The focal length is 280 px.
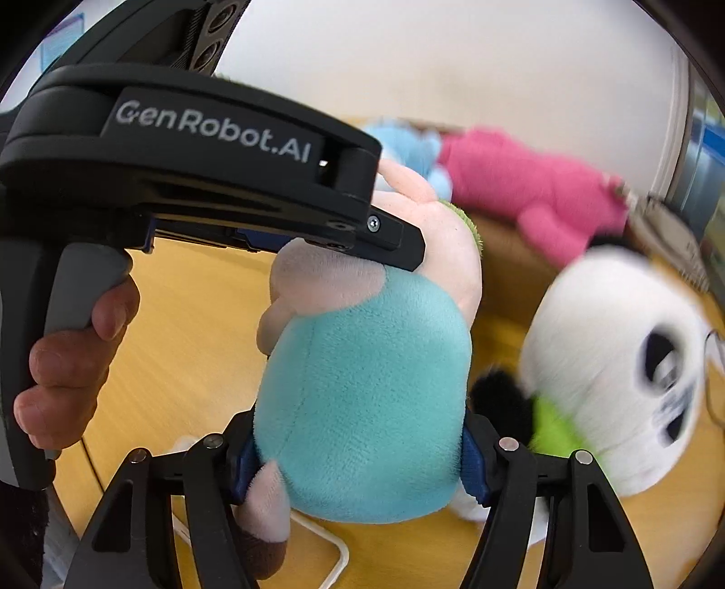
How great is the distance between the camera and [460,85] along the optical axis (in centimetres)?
57.1

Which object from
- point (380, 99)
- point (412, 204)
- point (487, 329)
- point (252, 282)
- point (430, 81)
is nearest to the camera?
point (412, 204)

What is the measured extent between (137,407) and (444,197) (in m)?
0.395

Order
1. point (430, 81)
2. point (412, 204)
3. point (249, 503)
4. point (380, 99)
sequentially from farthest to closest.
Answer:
point (380, 99), point (430, 81), point (412, 204), point (249, 503)

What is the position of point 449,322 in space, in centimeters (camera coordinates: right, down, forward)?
(3.1, 0.4, 9.3)

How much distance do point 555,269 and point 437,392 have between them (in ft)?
0.932

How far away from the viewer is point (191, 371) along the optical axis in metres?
0.224

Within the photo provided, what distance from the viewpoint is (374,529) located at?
0.139 m

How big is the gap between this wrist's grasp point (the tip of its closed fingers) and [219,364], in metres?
0.162

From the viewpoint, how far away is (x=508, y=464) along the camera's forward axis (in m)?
0.066

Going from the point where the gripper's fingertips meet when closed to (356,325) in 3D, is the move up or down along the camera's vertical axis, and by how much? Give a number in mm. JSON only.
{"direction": "up", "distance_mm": 32}

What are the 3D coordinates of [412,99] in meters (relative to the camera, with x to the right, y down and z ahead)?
(0.168, -0.666, 0.673)

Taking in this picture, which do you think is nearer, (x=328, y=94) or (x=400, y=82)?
(x=400, y=82)

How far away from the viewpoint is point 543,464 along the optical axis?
0.222 feet

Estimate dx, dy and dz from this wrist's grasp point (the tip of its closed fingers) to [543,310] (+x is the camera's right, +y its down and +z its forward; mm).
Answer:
(104, -38, 5)

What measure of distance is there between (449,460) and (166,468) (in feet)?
0.317

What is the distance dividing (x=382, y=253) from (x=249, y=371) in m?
0.181

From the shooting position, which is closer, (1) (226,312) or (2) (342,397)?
(2) (342,397)

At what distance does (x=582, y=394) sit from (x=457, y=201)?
12.27 inches

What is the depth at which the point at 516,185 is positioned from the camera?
278 millimetres

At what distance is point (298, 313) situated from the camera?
0.310 ft

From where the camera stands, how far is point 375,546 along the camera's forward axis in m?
0.132

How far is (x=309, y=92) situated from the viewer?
77.8 cm

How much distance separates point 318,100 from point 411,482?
1108 mm

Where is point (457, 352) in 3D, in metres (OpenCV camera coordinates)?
(0.035, 0.014, 0.093)

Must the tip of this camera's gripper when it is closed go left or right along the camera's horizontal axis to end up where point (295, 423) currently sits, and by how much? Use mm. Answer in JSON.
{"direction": "left", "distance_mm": 21}

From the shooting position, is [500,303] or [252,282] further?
[252,282]
